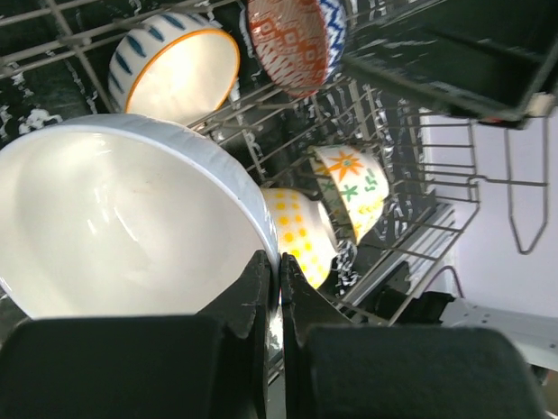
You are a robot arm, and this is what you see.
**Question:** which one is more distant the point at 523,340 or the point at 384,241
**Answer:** The point at 384,241

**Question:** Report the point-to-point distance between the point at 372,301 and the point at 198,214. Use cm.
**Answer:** 54 cm

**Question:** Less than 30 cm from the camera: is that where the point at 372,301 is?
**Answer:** No

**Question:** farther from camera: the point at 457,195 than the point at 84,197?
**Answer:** Yes

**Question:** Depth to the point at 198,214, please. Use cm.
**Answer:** 18 cm

